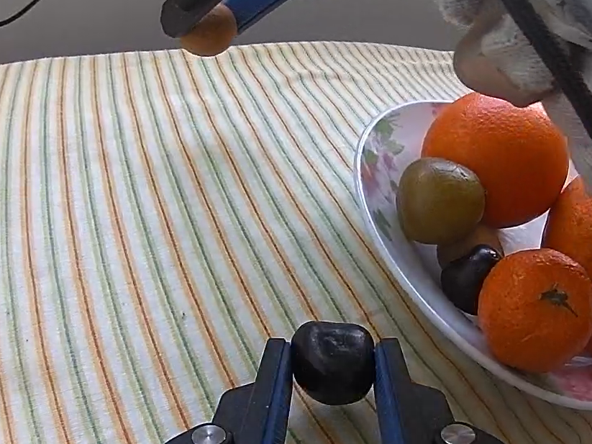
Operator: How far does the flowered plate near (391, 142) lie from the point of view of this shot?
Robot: approximately 0.192 m
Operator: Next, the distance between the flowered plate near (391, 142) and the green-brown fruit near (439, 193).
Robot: approximately 0.054 m
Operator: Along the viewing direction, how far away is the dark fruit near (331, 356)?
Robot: approximately 0.113 m
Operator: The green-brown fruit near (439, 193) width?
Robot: approximately 0.031 m
